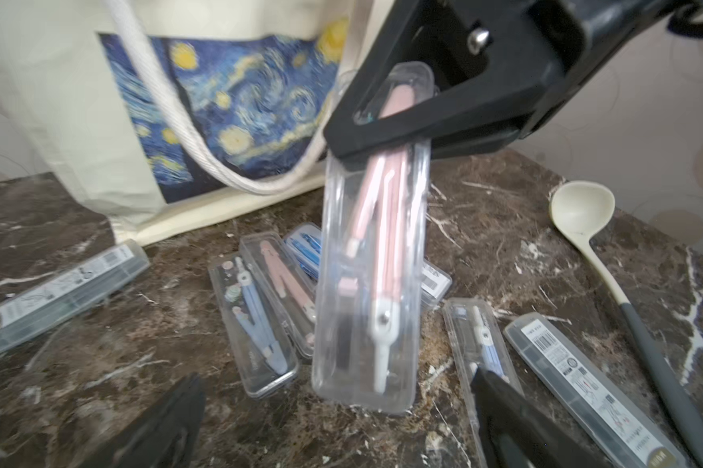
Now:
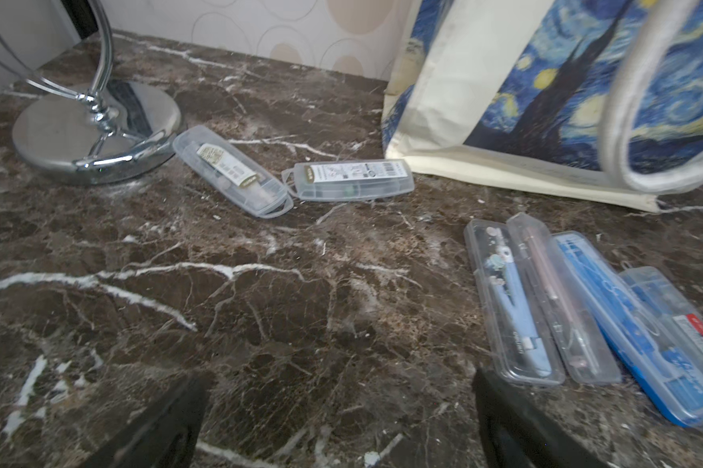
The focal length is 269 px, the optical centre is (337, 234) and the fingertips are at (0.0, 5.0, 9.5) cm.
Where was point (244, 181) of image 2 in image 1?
out of view
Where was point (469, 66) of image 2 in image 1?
[99, 150]
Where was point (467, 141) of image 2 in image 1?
[168, 200]
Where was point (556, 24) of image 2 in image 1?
[137, 96]
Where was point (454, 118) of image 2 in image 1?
[135, 191]
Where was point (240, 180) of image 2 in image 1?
out of view
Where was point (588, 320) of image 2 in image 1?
[315, 297]
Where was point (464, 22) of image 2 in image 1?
[48, 123]
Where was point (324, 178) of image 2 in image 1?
[18, 315]
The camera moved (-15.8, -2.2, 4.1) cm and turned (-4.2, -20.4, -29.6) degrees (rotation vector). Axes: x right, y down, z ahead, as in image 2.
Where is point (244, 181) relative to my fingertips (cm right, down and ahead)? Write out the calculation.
Match in image 1: out of view, so can't triangulate
Depth ~ 25.3 cm
Right of the camera ~ -8.8 cm
Down from the camera ~ -4.7 cm
From the fingertips = (right, down, depth) - fingertips = (-8.8, -4.7, 25.3) - (0.0, 5.0, 9.5) = (-8.8, -9.7, 15.8) cm
Between the fingers? no
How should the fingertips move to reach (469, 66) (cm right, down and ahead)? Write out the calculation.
Match in image 1: (99, 150)
Lens distortion: small
With the camera's turn undone = (99, 150) rotated by (4.2, 20.4, 29.6) degrees = (287, 75)
Shift in x = 287 - 469 = -182 px
Pixels from centre = 287 - 337 = -50 px
Depth = (focal length * move right - pixels from centre * move ahead) / shift = (269 * (-15.8) - (-50) * 4.1) / (-182) = (-4250.2 - (-205)) / (-182) = -4045.2 / (-182) = 22.2 cm
Right of the camera ~ 10.9 cm
Down from the camera ~ -13.0 cm
From the fingertips = (right, down, depth) - fingertips = (10.9, -13.0, 22.2) - (0.0, 5.0, 9.5) = (10.9, -18.0, 12.7) cm
Between the fingers? no
